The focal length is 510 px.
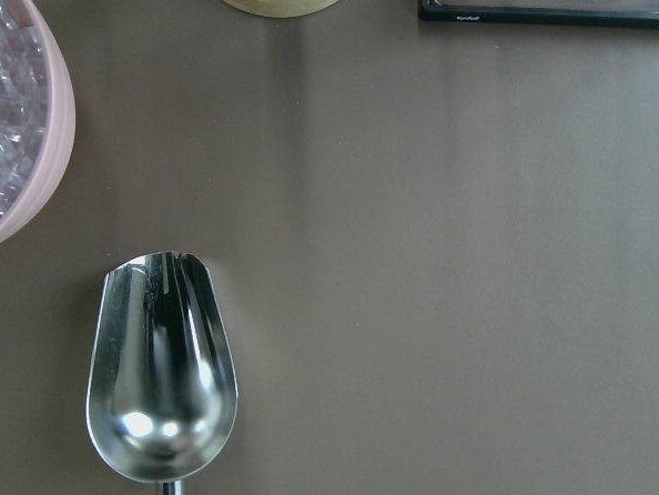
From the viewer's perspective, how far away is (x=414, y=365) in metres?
0.375

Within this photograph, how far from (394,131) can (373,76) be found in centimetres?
4.2

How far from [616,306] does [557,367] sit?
6.3cm

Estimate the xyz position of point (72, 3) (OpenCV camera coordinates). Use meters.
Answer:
(-0.181, -0.172, 0.360)

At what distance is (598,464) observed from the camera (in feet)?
1.255

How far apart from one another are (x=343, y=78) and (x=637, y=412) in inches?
12.96

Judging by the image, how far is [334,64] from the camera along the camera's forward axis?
1.207 ft

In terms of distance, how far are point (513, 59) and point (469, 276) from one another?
0.528 ft

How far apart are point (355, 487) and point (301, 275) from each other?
16.1cm

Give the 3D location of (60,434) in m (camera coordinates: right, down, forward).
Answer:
(-0.193, 0.134, 0.366)

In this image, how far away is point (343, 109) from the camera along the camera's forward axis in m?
0.369

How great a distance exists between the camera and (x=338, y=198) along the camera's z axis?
1.215ft

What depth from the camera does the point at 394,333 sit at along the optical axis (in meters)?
0.374

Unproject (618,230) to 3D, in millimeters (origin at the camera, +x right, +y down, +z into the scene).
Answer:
(213, -13, 379)

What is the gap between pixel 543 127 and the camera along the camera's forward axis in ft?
1.230

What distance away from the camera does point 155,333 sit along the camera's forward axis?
347 mm

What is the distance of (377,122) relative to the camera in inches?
14.57

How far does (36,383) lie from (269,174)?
22.4 cm
